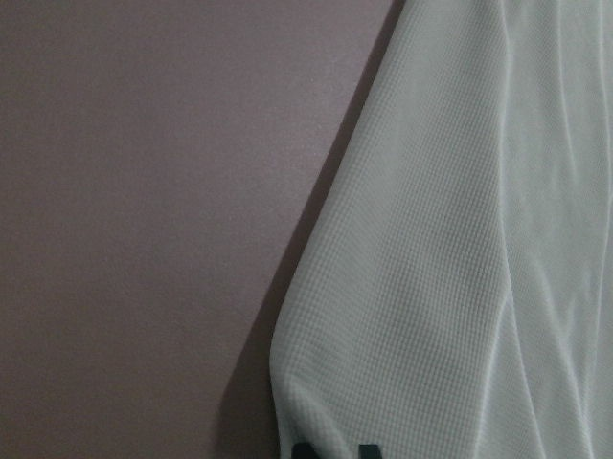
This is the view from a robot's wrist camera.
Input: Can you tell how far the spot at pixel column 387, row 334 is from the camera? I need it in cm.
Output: Depth: 18.7 cm.
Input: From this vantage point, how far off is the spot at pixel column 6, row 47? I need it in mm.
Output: Estimated at 123 mm.
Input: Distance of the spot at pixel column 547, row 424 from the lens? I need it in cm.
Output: The depth is 25.5 cm.
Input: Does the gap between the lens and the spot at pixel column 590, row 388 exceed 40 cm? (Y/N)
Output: N
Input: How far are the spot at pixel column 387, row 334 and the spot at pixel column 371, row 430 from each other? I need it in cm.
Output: 3.8 cm or so.
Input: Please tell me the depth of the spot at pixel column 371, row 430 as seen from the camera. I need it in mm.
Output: 173 mm, roughly.
